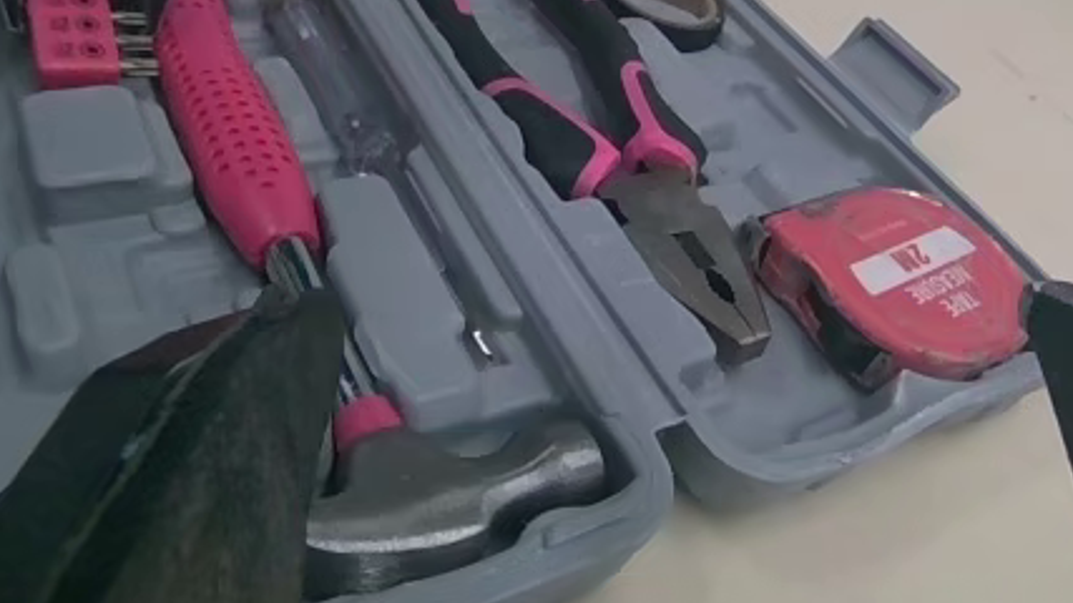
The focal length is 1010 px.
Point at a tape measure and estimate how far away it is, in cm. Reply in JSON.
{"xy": [890, 280], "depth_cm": 23.8}
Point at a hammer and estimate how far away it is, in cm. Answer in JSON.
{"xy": [415, 511], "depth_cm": 17.2}
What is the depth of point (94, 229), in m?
0.203
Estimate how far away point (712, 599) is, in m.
0.195
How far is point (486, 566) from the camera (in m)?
0.167
